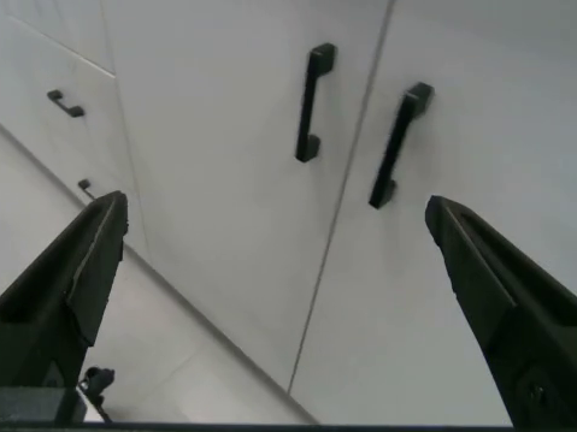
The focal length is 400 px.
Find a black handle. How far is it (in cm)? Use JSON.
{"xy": [418, 95], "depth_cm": 27.0}
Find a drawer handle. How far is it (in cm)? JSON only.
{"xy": [84, 184], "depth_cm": 88.3}
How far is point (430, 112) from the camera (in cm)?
28.1
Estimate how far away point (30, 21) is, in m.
0.680
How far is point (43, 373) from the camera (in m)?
0.077
